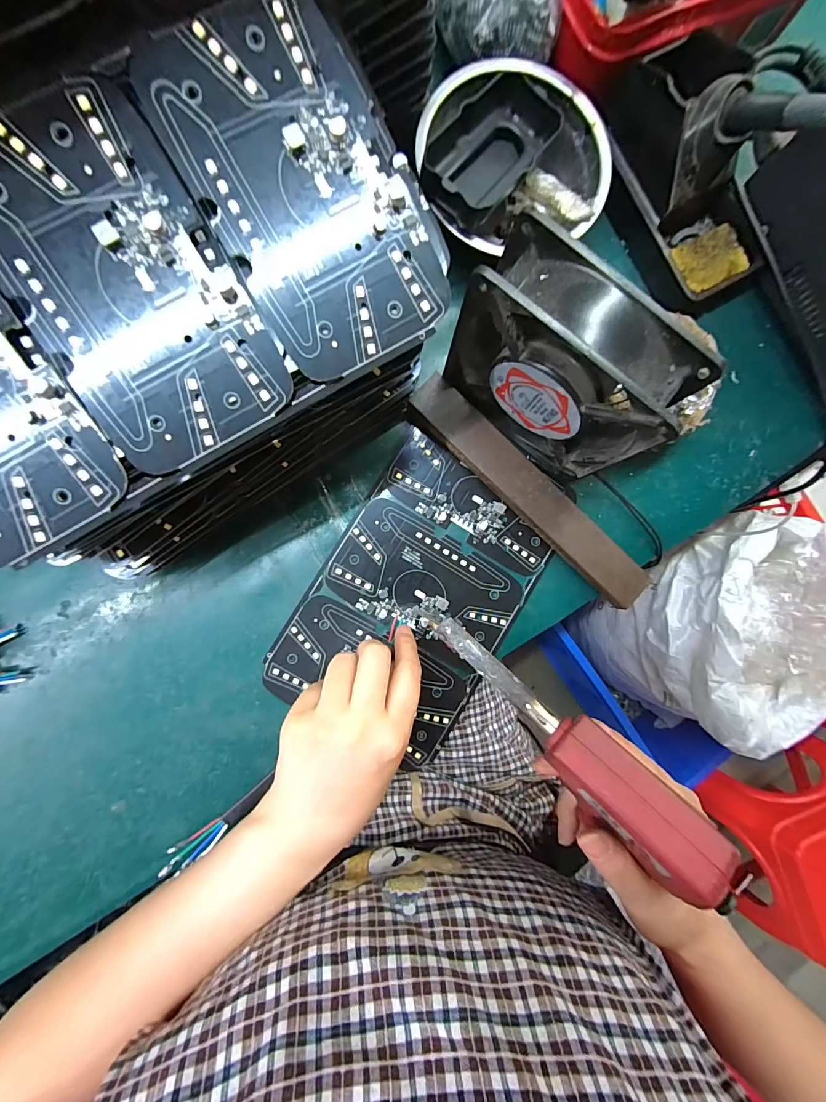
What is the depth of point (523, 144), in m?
0.253
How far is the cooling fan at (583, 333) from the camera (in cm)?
23.0
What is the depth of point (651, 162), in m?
0.237
